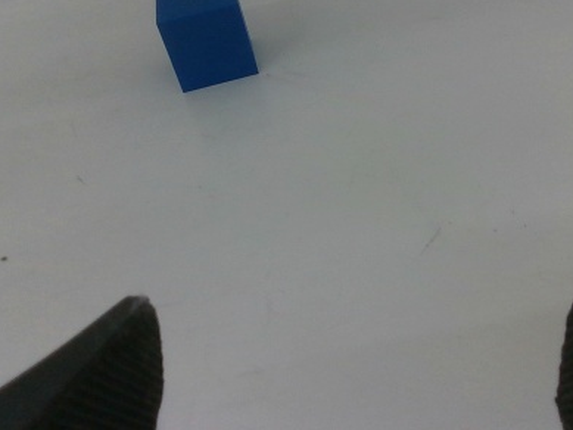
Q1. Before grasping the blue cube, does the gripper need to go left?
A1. Yes

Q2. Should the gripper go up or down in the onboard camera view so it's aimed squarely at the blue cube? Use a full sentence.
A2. To point right at the blue cube, the image-frame shift for the gripper is up.

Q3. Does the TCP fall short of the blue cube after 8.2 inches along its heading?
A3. Yes

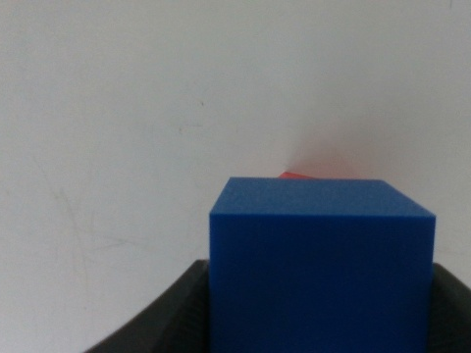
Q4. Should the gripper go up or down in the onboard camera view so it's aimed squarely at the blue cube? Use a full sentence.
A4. To point right at the blue cube, the image-frame shift for the gripper is up.

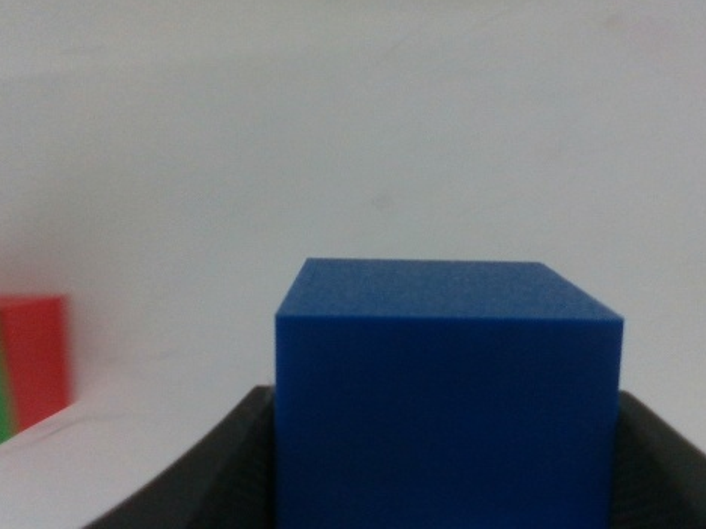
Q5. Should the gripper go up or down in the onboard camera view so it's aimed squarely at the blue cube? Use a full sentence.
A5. To point right at the blue cube, the image-frame shift for the gripper is up.

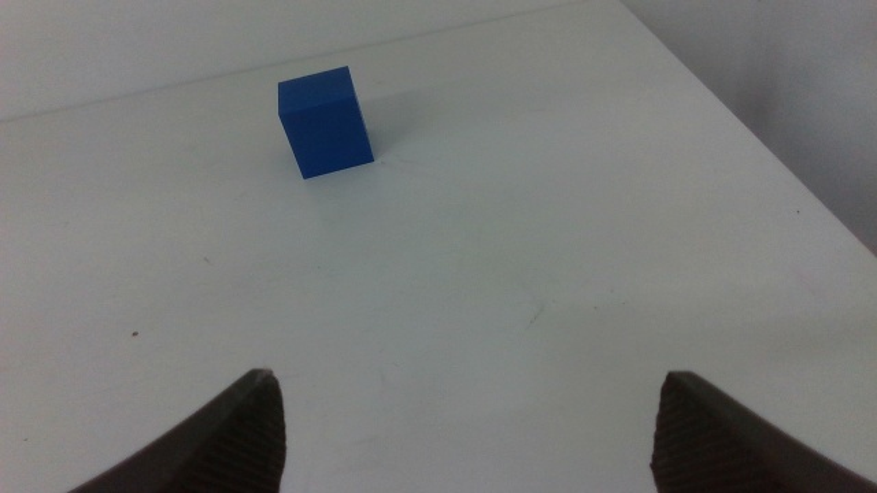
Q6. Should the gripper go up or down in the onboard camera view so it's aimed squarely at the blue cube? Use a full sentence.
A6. To point right at the blue cube, the image-frame shift for the gripper is up.

